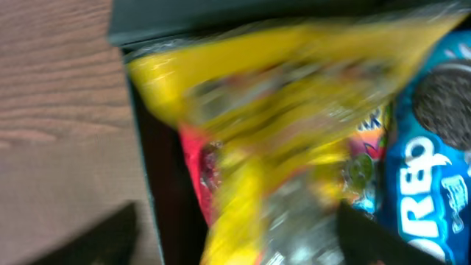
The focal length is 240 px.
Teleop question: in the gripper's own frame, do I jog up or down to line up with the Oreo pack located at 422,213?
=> Down.
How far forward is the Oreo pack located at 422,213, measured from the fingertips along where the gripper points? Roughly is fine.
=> 3cm.
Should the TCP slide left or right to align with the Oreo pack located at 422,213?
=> Right.
